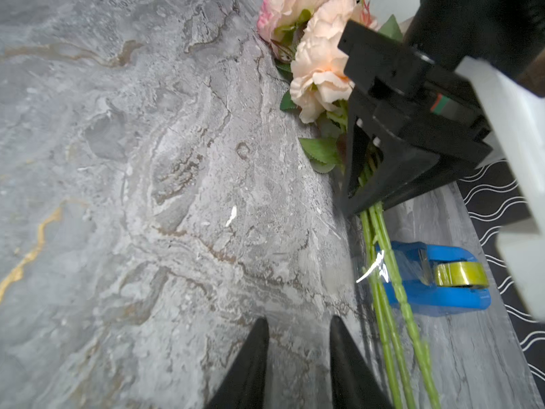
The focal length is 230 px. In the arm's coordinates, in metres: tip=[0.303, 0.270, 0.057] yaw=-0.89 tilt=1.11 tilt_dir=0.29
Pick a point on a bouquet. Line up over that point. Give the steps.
Bouquet: at (308, 37)
Where the gripper would land: (248, 332)
Error right in the picture ≈ -0.002 m
Error up in the picture ≈ 0.193 m
Picture right, in the arm's axes = (cos(yaw), sin(yaw)) = (cos(-0.89), sin(-0.89)) = (0.629, -0.777)
Picture up, in the arm's axes = (-sin(yaw), cos(yaw)) = (0.777, 0.629)
Move = error right × picture right + error up × picture up = -0.002 × (0.629, -0.777) + 0.193 × (0.777, 0.629) = (0.149, 0.123) m
Target = tip + move = (0.303, 0.270) + (0.149, 0.123) = (0.452, 0.393) m
Length of the move = √(0.149² + 0.123²) = 0.193 m
Lined up to begin with (within 0.02 m)? 0.193 ≥ 0.02, so no
